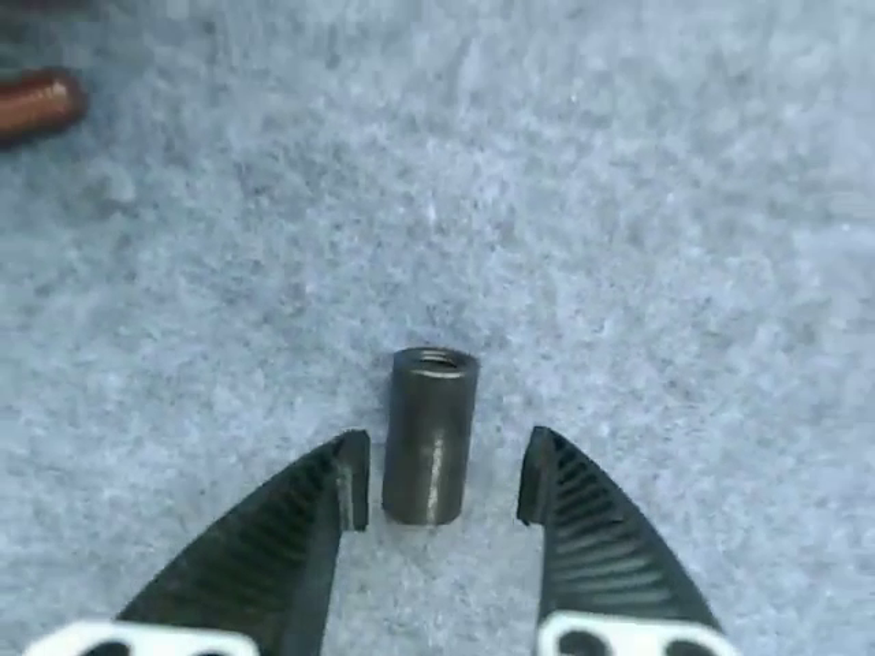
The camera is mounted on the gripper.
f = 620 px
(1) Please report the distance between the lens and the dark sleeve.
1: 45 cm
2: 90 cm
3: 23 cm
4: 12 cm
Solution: 4
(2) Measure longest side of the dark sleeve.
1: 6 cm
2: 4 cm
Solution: 2
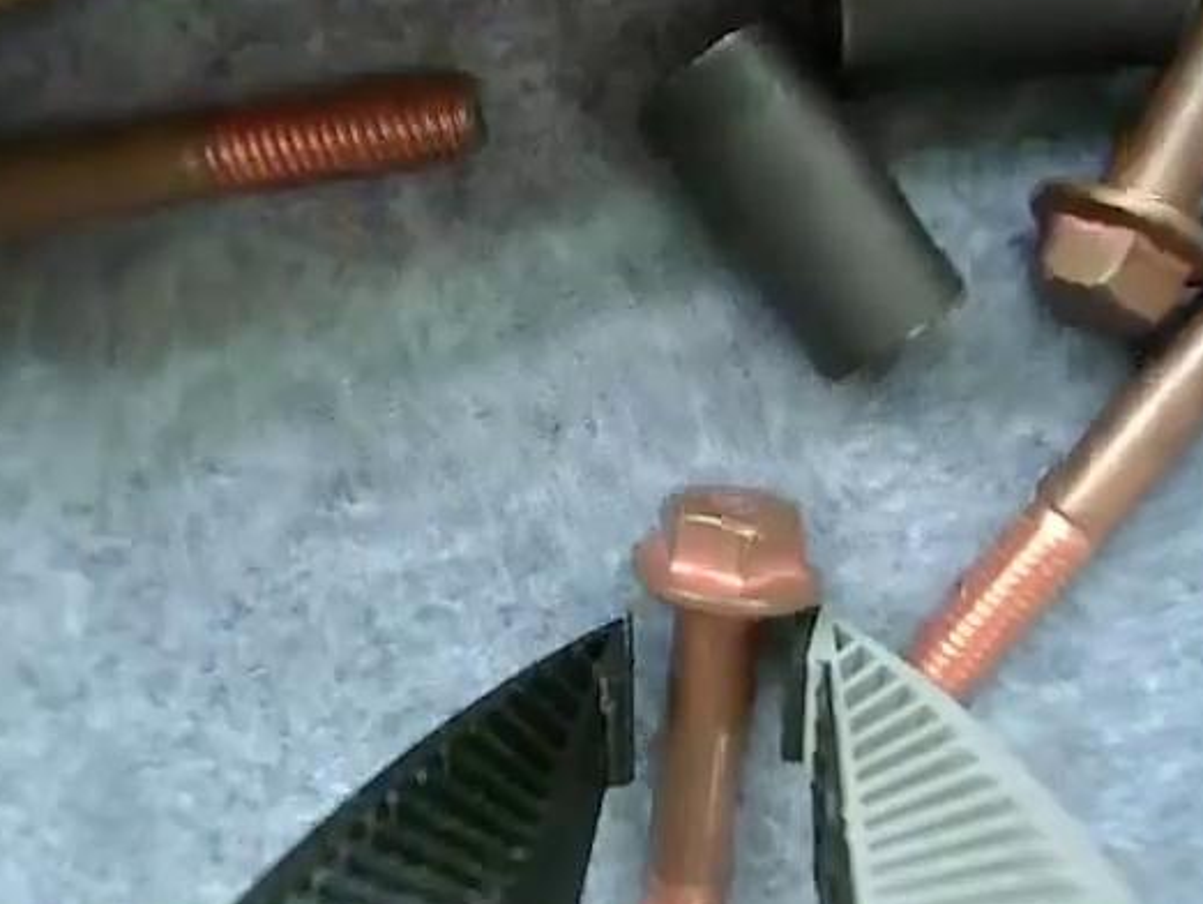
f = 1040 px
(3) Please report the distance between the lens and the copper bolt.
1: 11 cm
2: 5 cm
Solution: 1
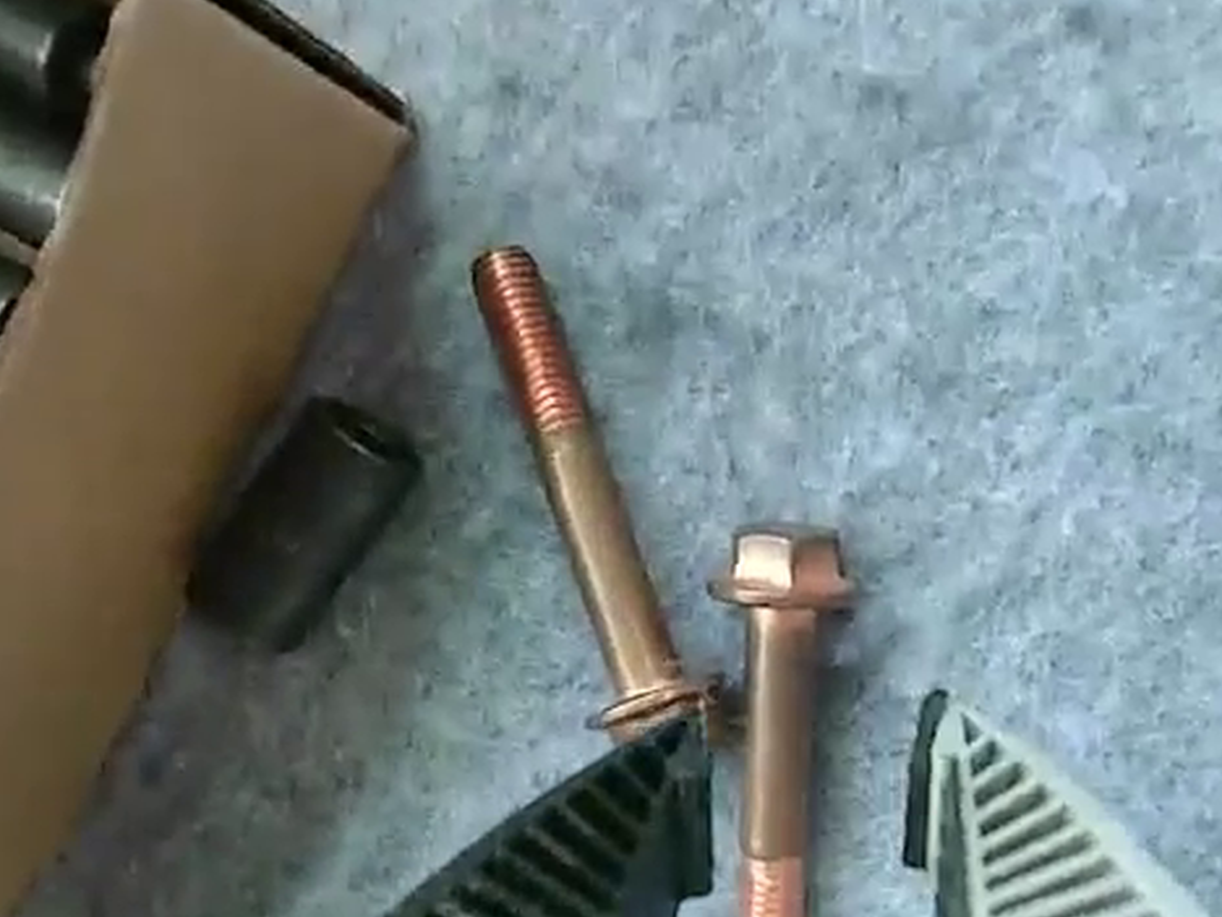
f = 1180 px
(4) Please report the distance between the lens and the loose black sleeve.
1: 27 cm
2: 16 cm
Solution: 2
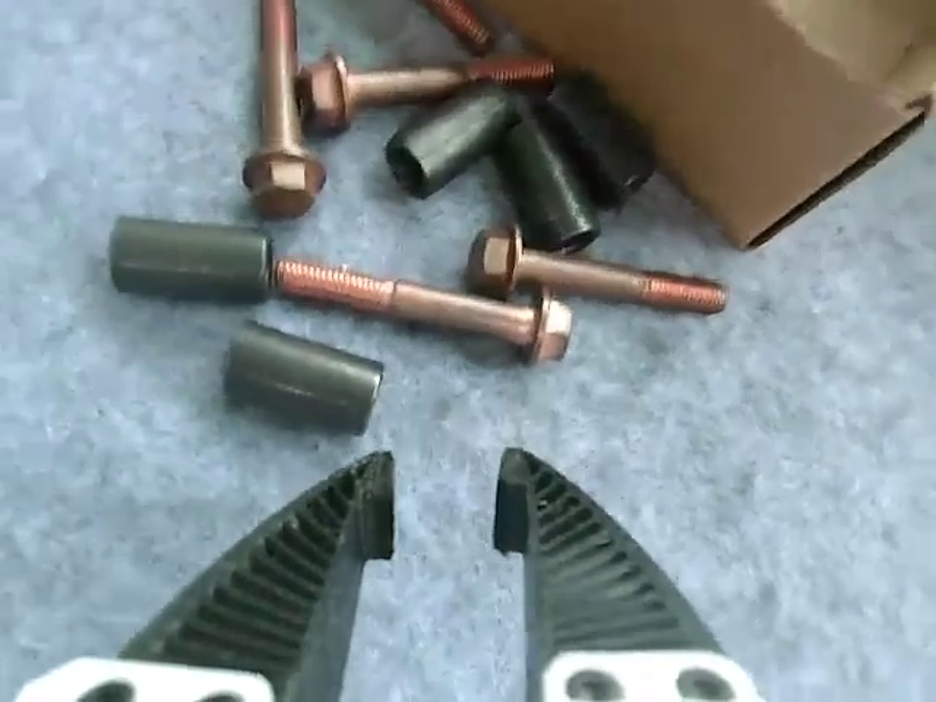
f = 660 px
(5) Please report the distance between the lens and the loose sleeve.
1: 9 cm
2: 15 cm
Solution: 2
